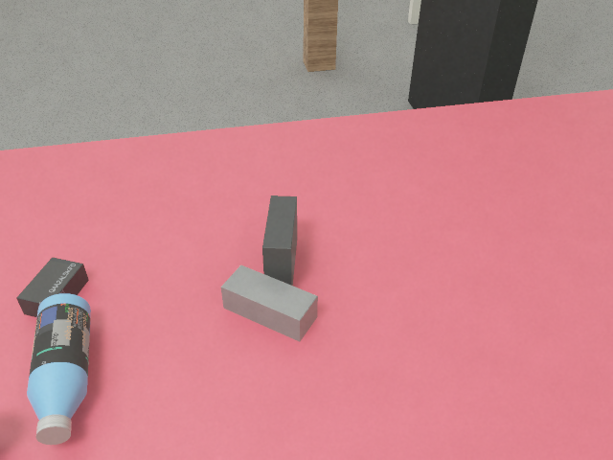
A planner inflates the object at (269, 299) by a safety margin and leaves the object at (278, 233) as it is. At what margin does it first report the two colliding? approximately 0.2 inches
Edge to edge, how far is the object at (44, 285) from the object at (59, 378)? approximately 0.4 inches
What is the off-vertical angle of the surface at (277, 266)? approximately 0 degrees
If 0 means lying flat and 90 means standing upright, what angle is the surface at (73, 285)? approximately 89 degrees
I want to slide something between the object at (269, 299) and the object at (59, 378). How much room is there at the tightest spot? approximately 5.8 inches
